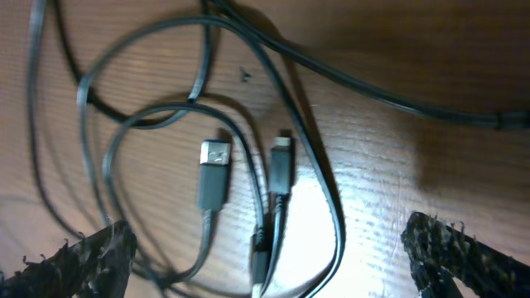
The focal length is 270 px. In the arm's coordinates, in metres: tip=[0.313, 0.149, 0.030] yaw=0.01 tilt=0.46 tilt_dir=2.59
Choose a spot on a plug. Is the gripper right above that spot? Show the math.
Plug: at (214, 169)
Where the gripper would land: (296, 202)
Offset right in the image ≈ -0.044 m
Offset up in the image ≈ 0.014 m
Image right, in the arm's axes = (cos(yaw), sin(yaw)) = (cos(0.01), sin(0.01)) = (1.000, 0.010)
Image up, in the arm's axes = (-sin(yaw), cos(yaw)) = (-0.010, 1.000)
Move = offset right * image right + offset up * image up = -0.044 * (1.000, 0.010) + 0.014 * (-0.010, 1.000) = (-0.044, 0.014) m
Goal = tip + move = (0.313, 0.149) + (-0.044, 0.014) = (0.269, 0.163) m
Length of the move = sqrt((-0.044)^2 + 0.014^2) = 0.046 m
Lined up (within 0.02 m)? 0.046 >= 0.02, so no
